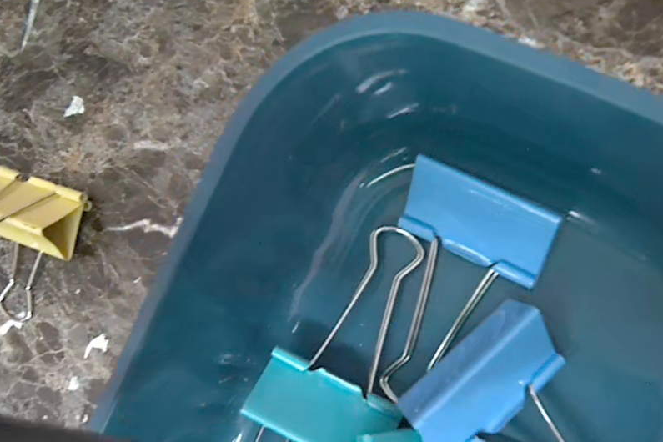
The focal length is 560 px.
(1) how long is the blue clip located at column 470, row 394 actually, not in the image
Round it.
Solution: 2in.
